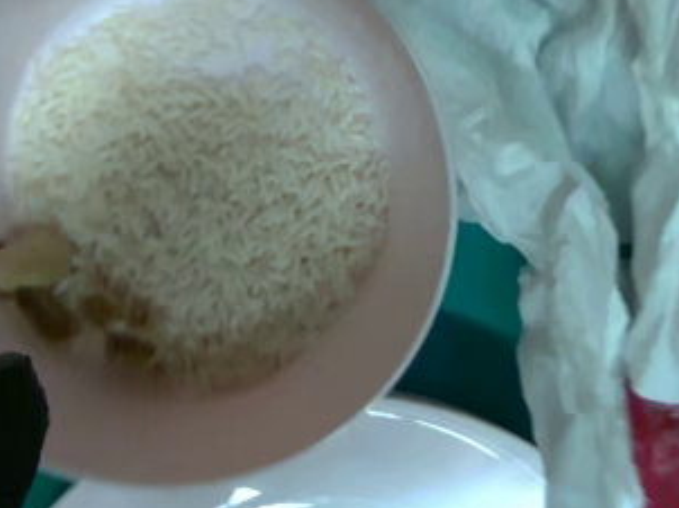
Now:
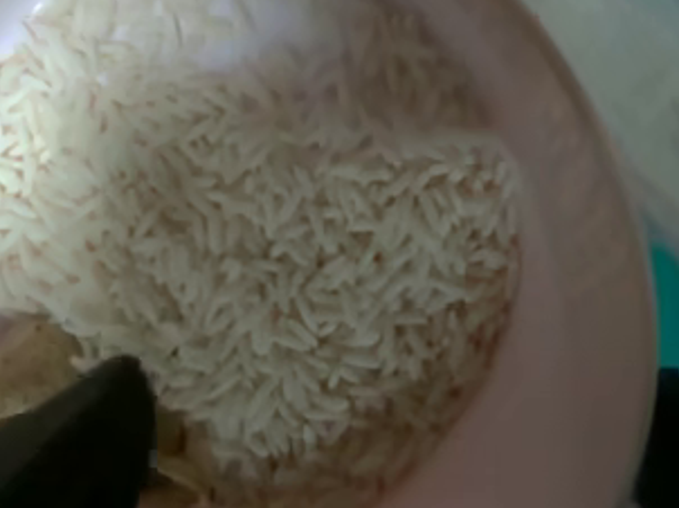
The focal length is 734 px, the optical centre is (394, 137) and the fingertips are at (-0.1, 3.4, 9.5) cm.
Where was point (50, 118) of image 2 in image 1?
[92, 91]
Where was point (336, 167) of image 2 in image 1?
[281, 149]
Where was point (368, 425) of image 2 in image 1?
[275, 320]
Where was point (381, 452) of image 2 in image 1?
[280, 339]
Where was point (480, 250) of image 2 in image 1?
[363, 214]
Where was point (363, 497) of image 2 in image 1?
[264, 369]
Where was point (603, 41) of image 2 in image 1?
[449, 87]
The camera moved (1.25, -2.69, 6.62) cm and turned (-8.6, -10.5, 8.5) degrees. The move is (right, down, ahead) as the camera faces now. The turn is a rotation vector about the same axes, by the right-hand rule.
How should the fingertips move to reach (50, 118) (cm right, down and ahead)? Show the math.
In image 1: (92, 91)
Lens distortion: small
Without the rotation = (92, 91) rotated by (8.6, 10.5, -8.5) degrees = (225, 19)
Disparity in x = 225 - 50 = 175 px
Pixels from centre = 225 - 394 = -169 px
Depth = (focal length * move right - pixels from centre * move ahead) / disparity = (734 * 1.25 - (-169) * 6.62) / 175 = (917.5 - (-1118.78)) / 175 = 2036.28 / 175 = 11.6 cm
Right of the camera = (x - centre x) * depth / focal length = (50 - 394) * 11.6 / 734 = -5.4 cm
Down from the camera = (y - centre y) * depth / focal length = (118 - 137) * 11.6 / 734 = -0.3 cm
Offset = (right, down, depth) - fingertips = (-5.4, -0.3, 11.6) - (-0.1, 3.4, 9.5) = (-5.3, -3.7, 2.1) cm
Would closing now pinch that exact spot? no
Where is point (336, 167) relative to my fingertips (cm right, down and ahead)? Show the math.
In image 1: (281, 149)
Lens distortion: small
Without the rotation = (281, 149) rotated by (8.6, 10.5, -8.5) degrees = (411, 45)
Disparity in y = 45 - 167 = -122 px
Pixels from centre = 45 - 137 = -92 px
Depth = (focal length * move down - pixels from centre * move ahead) / disparity = (734 * (-2.69) - (-92) * 6.62) / (-122) = (-1974.46 - (-609.04)) / (-122) = -1365.42 / (-122) = 11.2 cm
Right of the camera = (x - centre x) * depth / focal length = (336 - 394) * 11.2 / 734 = -0.9 cm
Down from the camera = (y - centre y) * depth / focal length = (167 - 137) * 11.2 / 734 = 0.5 cm
Offset = (right, down, depth) - fingertips = (-0.9, 0.5, 11.2) - (-0.1, 3.4, 9.5) = (-0.8, -2.9, 1.7) cm
Would closing now pinch that exact spot? no
